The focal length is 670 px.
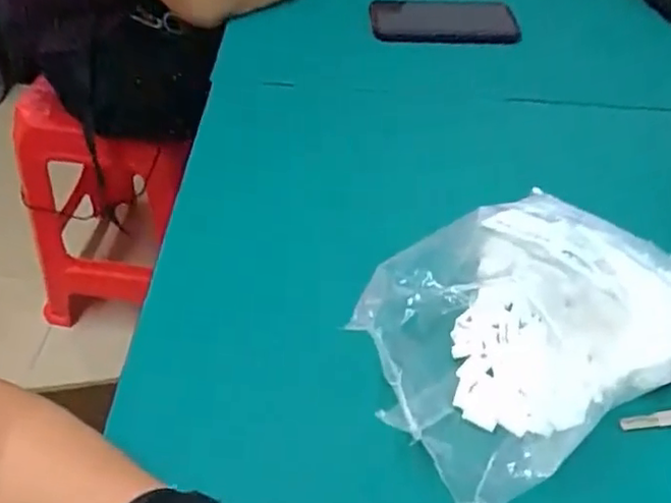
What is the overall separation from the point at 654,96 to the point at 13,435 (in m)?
0.923

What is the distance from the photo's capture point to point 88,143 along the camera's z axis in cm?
107.3

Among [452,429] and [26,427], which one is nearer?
[26,427]

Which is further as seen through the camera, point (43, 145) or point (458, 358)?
point (43, 145)

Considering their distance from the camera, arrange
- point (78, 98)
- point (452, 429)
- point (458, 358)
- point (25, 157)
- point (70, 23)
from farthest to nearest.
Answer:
point (78, 98)
point (25, 157)
point (70, 23)
point (458, 358)
point (452, 429)

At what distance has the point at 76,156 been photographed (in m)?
1.103

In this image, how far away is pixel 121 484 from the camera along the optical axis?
0.308m

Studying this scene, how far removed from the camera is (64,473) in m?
0.310

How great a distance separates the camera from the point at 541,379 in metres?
0.407

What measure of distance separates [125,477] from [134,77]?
2.833 ft

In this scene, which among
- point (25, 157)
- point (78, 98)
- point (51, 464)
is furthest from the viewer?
point (78, 98)

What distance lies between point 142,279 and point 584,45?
0.859 meters

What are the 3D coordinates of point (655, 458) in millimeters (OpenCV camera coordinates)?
(193, 125, 392)

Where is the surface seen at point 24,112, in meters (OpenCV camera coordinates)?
(-0.503, -0.225, 1.115)

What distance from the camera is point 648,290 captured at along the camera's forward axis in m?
0.424

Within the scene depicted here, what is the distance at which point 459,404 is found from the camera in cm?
39.4

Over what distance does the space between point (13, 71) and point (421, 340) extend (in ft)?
4.880

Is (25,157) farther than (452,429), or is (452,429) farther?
(25,157)

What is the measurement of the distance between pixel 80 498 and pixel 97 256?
1.024m

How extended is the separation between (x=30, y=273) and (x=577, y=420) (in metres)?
1.972

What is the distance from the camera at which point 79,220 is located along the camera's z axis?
120.7cm

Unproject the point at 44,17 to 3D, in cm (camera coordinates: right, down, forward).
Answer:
(-46.8, -37.6, 110.6)

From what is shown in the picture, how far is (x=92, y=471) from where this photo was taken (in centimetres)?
31.1
